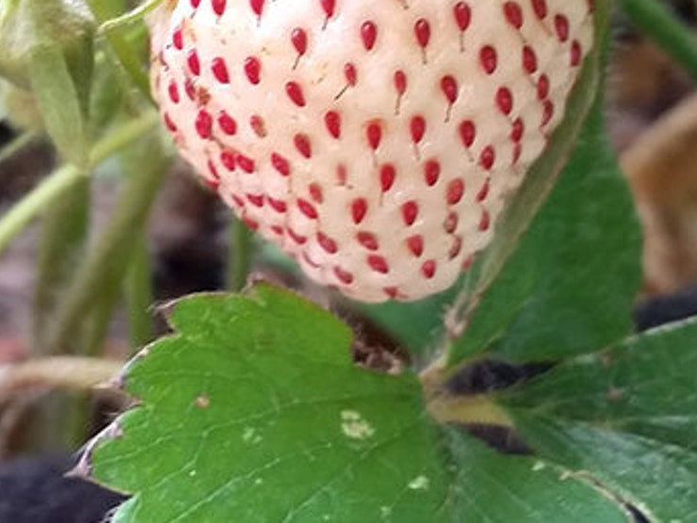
- Euclidean the strawberry fruit located at (376, 73)–the small green leaflet located at (305, 434) (inches): 1.1
